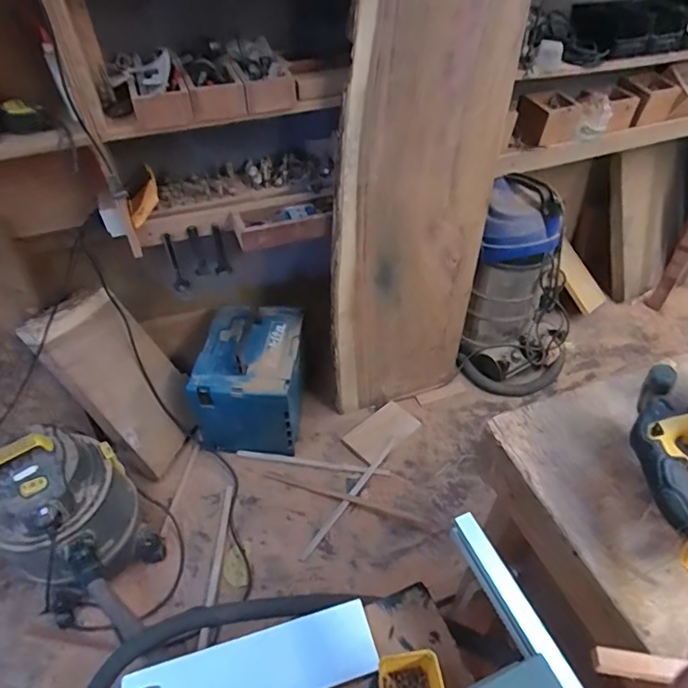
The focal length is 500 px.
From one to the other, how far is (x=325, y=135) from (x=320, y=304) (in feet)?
2.36

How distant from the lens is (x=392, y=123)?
125.5 centimetres

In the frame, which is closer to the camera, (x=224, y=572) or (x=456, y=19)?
(x=456, y=19)

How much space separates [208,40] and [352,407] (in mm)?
1202

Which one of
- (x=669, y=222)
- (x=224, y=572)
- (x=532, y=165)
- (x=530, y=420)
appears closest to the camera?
(x=530, y=420)

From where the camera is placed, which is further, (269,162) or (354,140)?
(269,162)

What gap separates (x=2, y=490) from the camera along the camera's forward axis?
112.8cm

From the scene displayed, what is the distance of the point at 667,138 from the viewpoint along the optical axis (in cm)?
212.7

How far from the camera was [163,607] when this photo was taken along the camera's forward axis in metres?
1.35

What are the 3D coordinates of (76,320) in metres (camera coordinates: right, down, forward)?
(-0.774, -0.068, 1.456)

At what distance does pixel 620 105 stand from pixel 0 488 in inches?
88.80

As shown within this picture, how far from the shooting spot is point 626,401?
757 mm

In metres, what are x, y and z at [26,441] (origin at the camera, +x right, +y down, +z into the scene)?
(-0.722, 0.222, 1.144)

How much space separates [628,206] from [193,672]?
95.97 inches

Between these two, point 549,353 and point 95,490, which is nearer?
point 95,490

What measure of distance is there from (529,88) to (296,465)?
1.51 m

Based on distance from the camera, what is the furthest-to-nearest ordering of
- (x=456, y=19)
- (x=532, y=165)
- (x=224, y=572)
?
(x=532, y=165), (x=224, y=572), (x=456, y=19)

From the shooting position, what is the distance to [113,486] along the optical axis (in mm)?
1293

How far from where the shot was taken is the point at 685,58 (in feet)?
6.16

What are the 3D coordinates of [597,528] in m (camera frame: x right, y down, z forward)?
(0.306, 0.223, 0.607)

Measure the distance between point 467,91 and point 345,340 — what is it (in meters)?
0.79

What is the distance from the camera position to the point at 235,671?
740mm

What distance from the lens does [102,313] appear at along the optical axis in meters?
1.49
